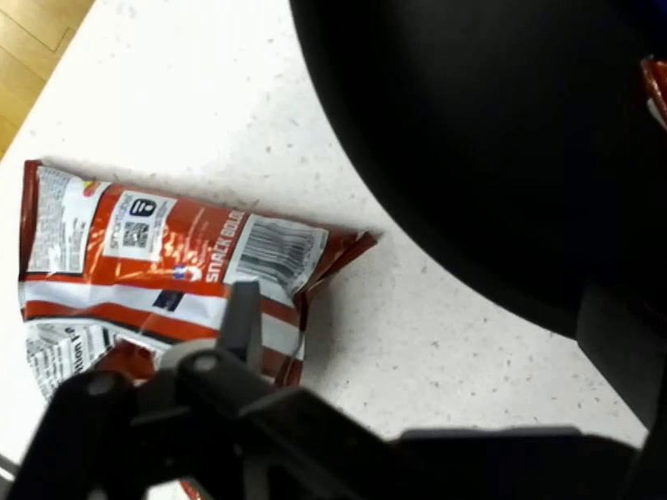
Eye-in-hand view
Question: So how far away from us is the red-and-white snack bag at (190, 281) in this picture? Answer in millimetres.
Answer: 225mm

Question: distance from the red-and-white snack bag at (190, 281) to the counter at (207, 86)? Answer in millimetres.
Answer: 84mm

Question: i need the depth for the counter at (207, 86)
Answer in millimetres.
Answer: 248mm

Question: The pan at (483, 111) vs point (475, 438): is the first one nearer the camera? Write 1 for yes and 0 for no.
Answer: 0

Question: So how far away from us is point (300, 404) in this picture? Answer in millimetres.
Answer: 95mm

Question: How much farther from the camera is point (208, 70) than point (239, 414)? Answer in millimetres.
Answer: 151mm

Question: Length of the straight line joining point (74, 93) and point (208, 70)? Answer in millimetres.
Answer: 62mm

